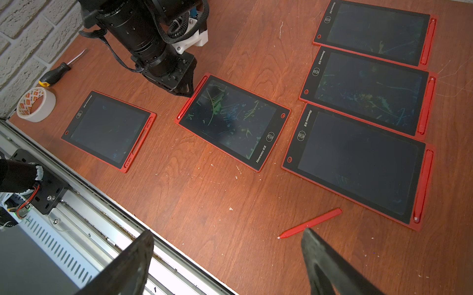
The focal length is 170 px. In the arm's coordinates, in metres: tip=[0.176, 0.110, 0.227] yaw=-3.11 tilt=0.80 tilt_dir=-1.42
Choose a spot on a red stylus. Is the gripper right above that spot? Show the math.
Red stylus: pixel (335, 212)
Spot straight below the gripper: (245, 217)
Error right in the picture ≈ 0.153 m
Error up in the picture ≈ 0.010 m
Picture right, in the arm's axes = (cos(yaw), sin(yaw)) = (cos(-3.11), sin(-3.11)) = (-1.000, -0.032)
Picture up, in the arm's axes = (-sin(yaw), cos(yaw)) = (0.032, -1.000)
Move = error right * picture right + error up * picture up = 0.153 * (-1.000, -0.032) + 0.010 * (0.032, -1.000) = (-0.153, -0.015) m
New position = tip + move = (0.176, 0.110) + (-0.153, -0.015) = (0.023, 0.095) m
Length of the move = sqrt((-0.153)^2 + (-0.015)^2) = 0.154 m
Lined up (within 0.02 m)? 0.154 >= 0.02, so no
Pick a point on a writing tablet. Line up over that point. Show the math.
Writing tablet: pixel (373, 165)
Spot straight below the gripper: (245, 217)
Error right in the picture ≈ 0.231 m
Error up in the picture ≈ 0.085 m
Picture right, in the arm's axes = (cos(yaw), sin(yaw)) = (cos(-3.11), sin(-3.11)) = (-1.000, -0.032)
Picture up, in the arm's axes = (-sin(yaw), cos(yaw)) = (0.032, -1.000)
Move = error right * picture right + error up * picture up = 0.231 * (-1.000, -0.032) + 0.085 * (0.032, -1.000) = (-0.228, -0.092) m
New position = tip + move = (0.176, 0.110) + (-0.228, -0.092) = (-0.052, 0.018) m
Length of the move = sqrt((-0.228)^2 + (-0.092)^2) = 0.246 m
Lined up already (within 0.02 m)? 0.246 >= 0.02, so no
